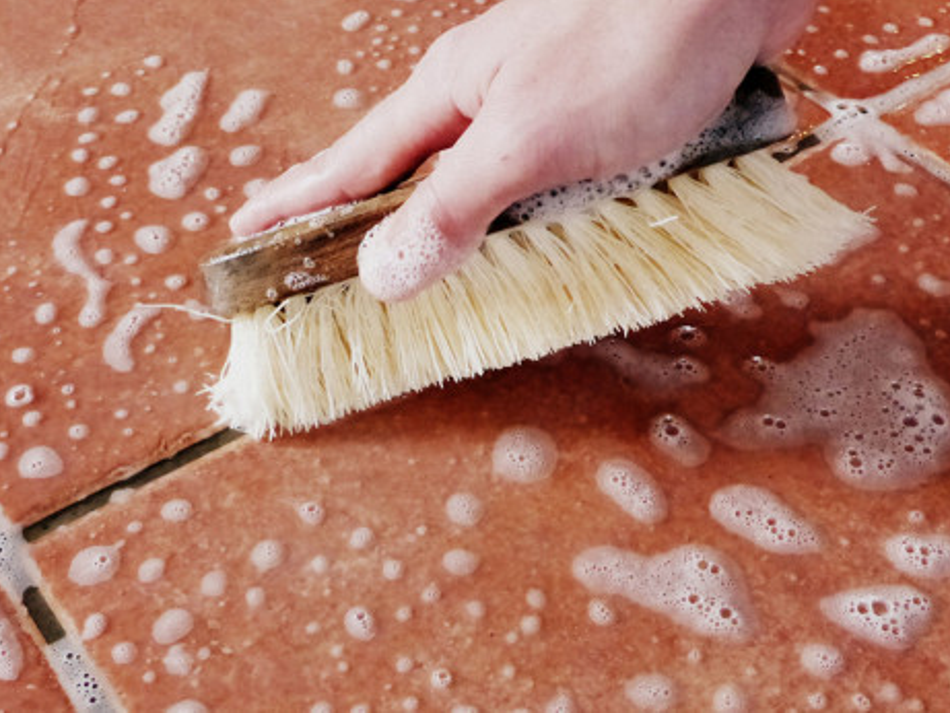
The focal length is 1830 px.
How long is the wooden brush handle located at x=349, y=225 physically? Use inches. Roughly is fine. ~7 in
Guess how far the wooden brush handle located at x=349, y=225 is from the lens. Use inches. Roughly is fine. ~21 in
